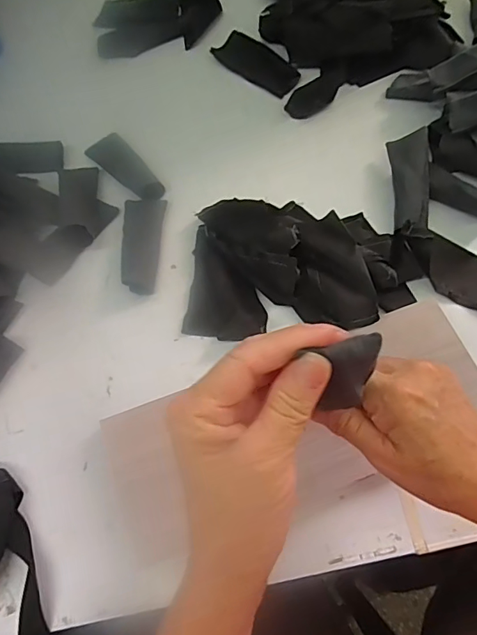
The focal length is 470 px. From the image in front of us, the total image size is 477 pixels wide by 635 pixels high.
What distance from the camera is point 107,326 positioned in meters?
0.450

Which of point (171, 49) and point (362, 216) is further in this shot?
point (171, 49)

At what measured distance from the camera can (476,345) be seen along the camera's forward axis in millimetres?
404

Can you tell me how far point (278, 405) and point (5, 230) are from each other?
361 mm

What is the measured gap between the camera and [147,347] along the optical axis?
43.9 cm

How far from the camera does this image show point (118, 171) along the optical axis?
0.514 metres

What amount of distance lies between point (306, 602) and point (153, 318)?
31.6 cm

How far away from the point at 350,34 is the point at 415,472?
47.7 centimetres

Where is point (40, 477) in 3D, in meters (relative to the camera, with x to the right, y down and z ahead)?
(-0.167, 0.135, 0.397)

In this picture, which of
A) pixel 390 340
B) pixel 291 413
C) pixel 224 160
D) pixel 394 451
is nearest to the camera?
pixel 291 413

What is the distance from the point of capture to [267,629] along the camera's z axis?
17.57 inches

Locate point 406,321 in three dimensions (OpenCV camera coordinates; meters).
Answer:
(0.150, 0.003, 0.420)

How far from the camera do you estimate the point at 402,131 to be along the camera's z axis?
20.49 inches

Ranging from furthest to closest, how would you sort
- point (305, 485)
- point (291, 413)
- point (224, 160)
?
point (224, 160), point (305, 485), point (291, 413)

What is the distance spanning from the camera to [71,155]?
1.772ft

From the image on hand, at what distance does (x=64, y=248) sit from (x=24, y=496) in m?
0.234

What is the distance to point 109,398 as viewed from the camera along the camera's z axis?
41.8 centimetres

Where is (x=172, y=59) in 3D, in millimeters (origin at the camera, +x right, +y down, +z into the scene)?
(-84, -330, 600)

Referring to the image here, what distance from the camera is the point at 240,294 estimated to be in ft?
1.417

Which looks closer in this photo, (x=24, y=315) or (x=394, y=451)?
(x=394, y=451)

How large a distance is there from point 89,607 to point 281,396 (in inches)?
10.99

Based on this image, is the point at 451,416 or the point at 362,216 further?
the point at 362,216

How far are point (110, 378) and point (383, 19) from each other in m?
0.469
